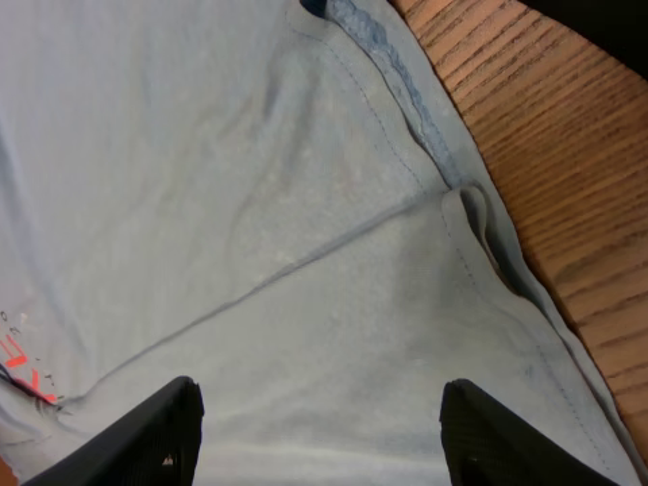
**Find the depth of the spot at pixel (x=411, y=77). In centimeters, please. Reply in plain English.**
The spot at pixel (x=411, y=77) has a depth from the camera of 15 centimeters.

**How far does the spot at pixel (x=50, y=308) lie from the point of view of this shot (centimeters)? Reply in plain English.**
The spot at pixel (x=50, y=308) appears at a camera distance of 35 centimeters.

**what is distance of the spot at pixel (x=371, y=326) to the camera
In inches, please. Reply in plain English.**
The camera is separated from the spot at pixel (x=371, y=326) by 8 inches.

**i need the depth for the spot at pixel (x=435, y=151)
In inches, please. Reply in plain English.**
The depth of the spot at pixel (x=435, y=151) is 6 inches.

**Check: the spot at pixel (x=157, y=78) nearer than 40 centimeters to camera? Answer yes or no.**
Yes.

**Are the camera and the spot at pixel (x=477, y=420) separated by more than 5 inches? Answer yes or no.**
No.

